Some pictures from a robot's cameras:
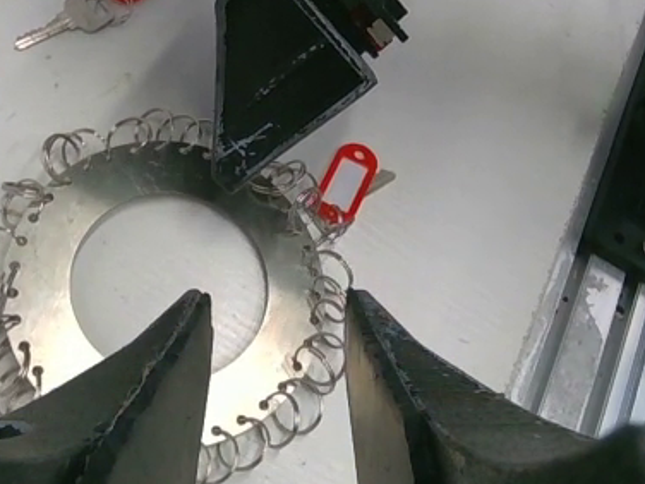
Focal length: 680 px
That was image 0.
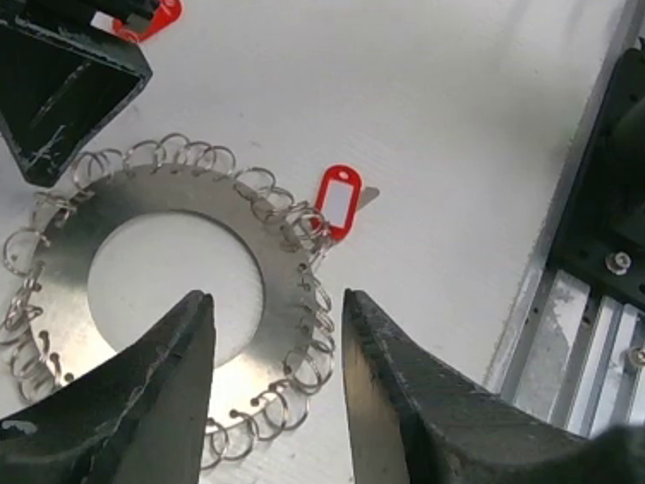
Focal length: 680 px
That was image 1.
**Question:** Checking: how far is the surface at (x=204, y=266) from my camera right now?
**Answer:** 0.340 metres

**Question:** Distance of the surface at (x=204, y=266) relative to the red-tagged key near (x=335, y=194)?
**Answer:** 0.086 metres

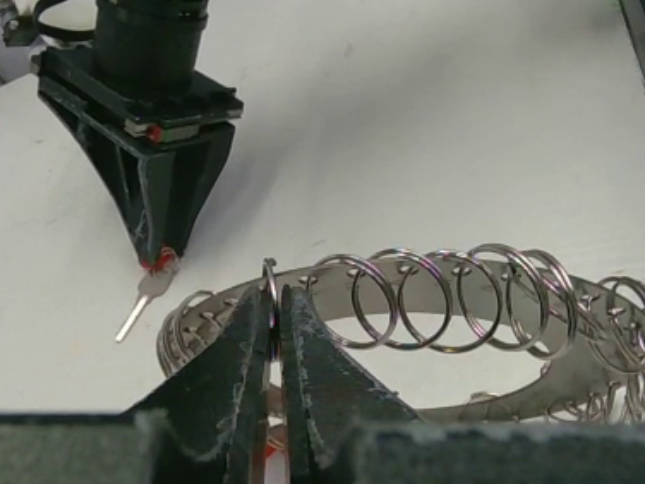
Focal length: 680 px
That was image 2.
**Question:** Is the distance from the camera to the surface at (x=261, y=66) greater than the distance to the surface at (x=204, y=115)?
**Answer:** yes

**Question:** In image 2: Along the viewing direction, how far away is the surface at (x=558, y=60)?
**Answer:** 0.368 metres

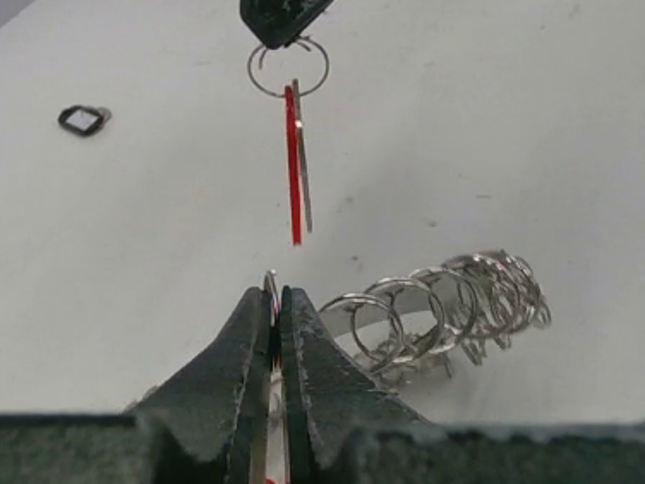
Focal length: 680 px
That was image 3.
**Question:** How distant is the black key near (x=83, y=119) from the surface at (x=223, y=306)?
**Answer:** 0.229 metres

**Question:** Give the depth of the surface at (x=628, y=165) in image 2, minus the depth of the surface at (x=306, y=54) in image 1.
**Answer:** -0.114 metres

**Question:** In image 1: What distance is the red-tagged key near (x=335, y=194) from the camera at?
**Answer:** 0.378 metres

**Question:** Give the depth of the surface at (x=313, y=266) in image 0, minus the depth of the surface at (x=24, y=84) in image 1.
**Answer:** 0.078 metres

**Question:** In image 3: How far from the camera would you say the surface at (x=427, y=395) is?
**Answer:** 0.279 metres

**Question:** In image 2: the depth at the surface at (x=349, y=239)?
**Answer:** 0.352 metres

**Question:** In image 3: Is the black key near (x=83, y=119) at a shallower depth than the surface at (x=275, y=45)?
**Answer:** no

